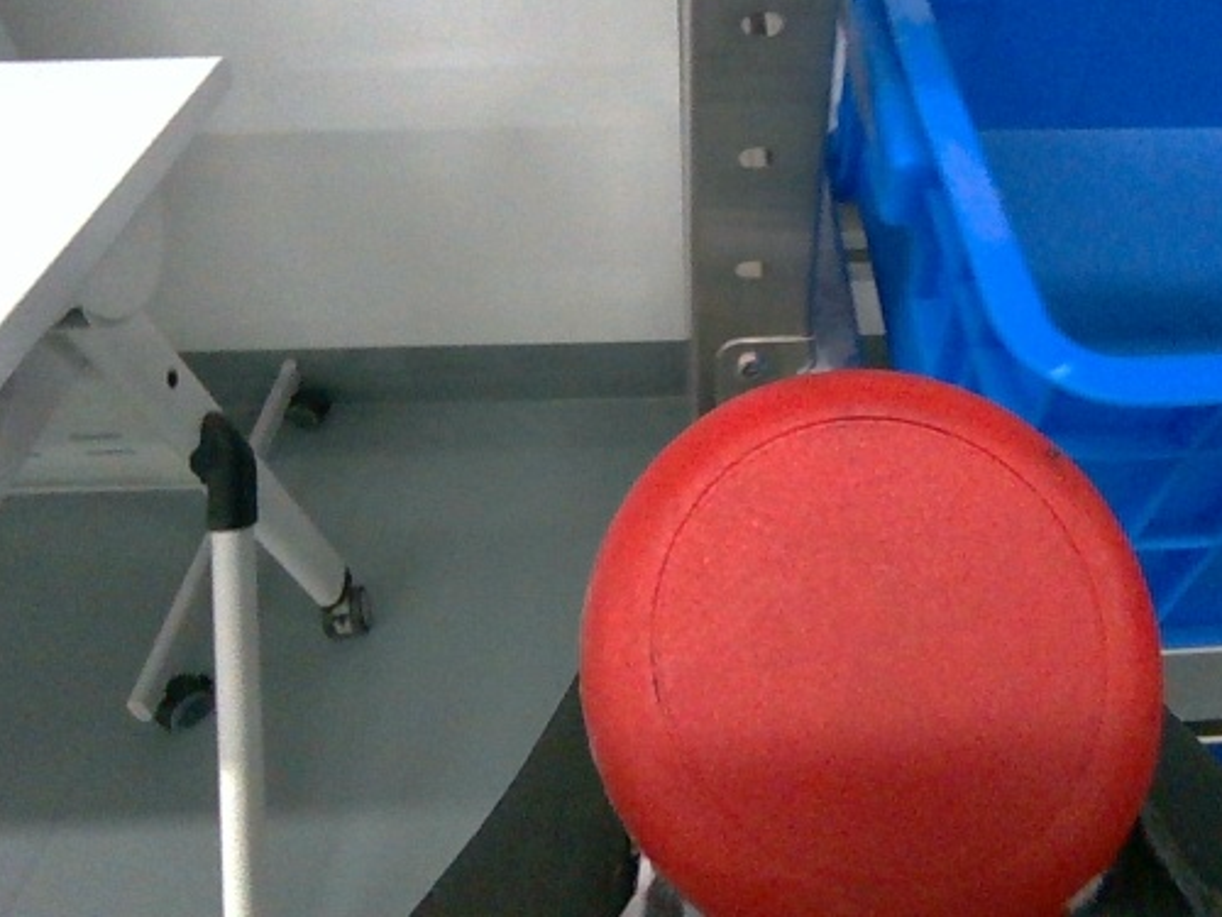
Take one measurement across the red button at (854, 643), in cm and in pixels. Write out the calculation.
Physical size ≈ 3.7 cm
Endpoints: (582, 643), (1159, 643)
Apparent size = 1159 − 582 = 577 px
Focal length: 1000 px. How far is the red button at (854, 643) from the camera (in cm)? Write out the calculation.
Depth = focal length × physical size / apparent size = 1000 × 3.7 / 577 = 6.4 cm
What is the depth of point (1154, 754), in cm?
6.3
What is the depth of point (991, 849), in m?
0.06
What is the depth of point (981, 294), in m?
0.25
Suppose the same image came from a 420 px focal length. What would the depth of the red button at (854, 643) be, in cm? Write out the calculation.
Depth = focal length × physical size / apparent size = 420 × 3.7 / 577 = 2.7 cm
